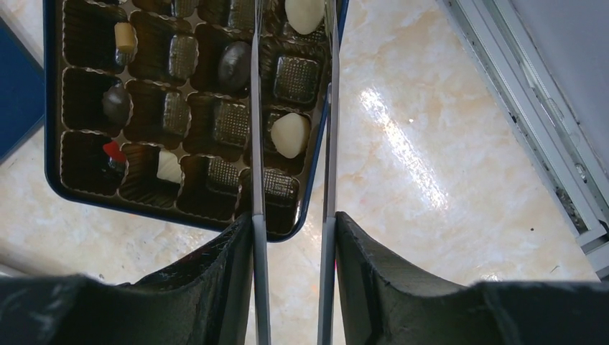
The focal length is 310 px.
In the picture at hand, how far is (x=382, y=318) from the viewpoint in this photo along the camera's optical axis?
5.9cm

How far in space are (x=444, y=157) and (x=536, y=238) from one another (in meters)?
0.107

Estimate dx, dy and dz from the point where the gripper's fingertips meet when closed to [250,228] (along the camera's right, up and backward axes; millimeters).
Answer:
(-17, -1, 29)

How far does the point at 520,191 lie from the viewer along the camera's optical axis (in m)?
0.251

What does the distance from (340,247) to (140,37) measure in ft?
0.647

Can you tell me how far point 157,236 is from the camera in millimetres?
283

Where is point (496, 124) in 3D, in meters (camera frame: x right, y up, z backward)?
(0.150, 0.039, -0.241)

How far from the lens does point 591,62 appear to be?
0.866 ft

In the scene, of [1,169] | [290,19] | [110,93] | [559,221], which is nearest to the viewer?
[290,19]

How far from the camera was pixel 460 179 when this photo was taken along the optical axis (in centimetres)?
25.2

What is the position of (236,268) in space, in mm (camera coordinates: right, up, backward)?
(-20, -27, -89)

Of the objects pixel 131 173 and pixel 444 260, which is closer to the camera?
pixel 131 173

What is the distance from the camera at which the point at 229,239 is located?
0.338 feet

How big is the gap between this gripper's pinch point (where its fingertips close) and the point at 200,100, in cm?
12.3

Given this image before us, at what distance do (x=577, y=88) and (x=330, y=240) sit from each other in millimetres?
291

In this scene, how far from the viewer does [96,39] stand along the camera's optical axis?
8.69 inches

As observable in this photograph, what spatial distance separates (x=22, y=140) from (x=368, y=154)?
29.6cm

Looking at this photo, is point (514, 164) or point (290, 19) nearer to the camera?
point (290, 19)

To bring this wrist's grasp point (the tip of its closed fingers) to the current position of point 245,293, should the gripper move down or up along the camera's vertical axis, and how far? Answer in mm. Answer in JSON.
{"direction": "down", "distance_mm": 20}

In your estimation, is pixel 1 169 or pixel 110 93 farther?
pixel 1 169

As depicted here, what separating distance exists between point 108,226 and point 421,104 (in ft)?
0.966

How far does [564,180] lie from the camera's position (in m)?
0.270

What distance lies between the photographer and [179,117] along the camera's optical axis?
25.3cm

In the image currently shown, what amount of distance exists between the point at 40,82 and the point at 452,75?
0.333m

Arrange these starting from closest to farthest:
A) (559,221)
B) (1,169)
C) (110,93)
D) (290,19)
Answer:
(290,19)
(110,93)
(559,221)
(1,169)

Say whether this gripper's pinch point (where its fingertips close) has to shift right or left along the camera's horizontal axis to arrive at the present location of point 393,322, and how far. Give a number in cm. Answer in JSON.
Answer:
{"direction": "right", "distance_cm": 1.9}

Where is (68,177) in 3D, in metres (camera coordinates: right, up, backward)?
(-0.170, -0.002, -0.221)
